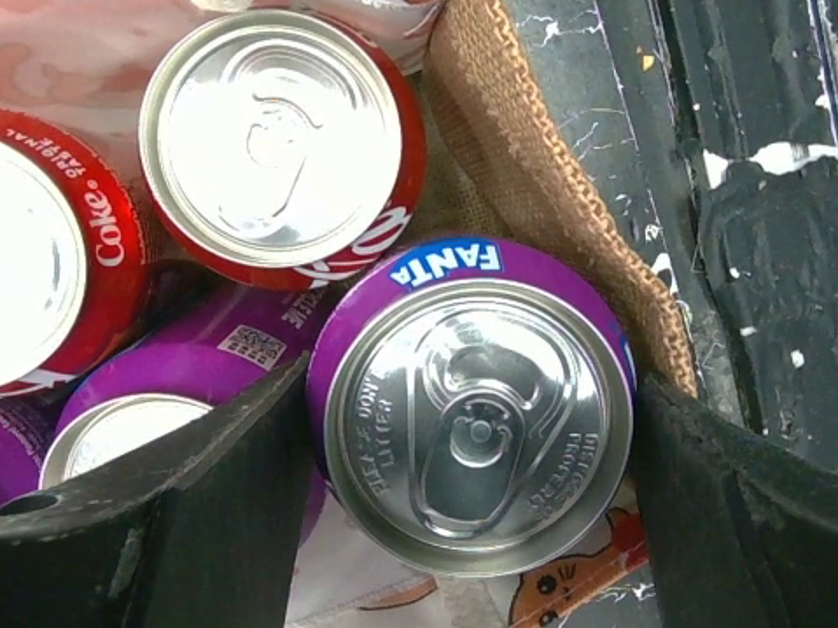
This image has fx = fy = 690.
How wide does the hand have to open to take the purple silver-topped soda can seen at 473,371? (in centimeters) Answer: 5.6 centimetres.
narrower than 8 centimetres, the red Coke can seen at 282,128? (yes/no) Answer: Yes.
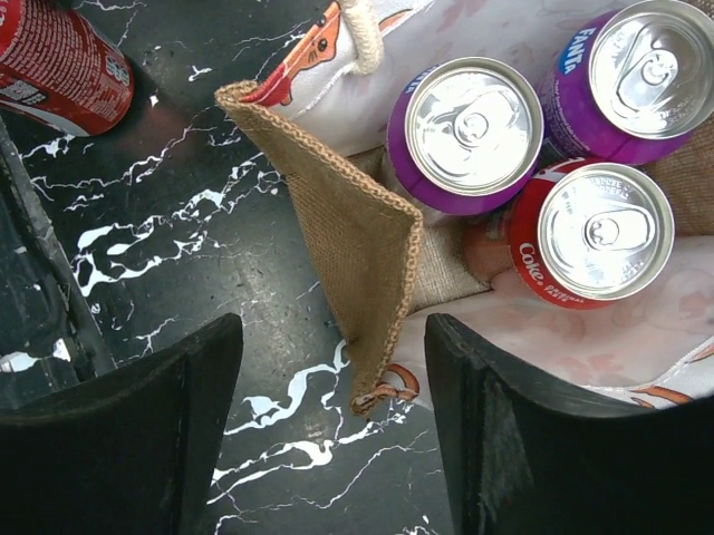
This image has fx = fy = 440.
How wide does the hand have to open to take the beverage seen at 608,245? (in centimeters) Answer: 6.4 centimetres.
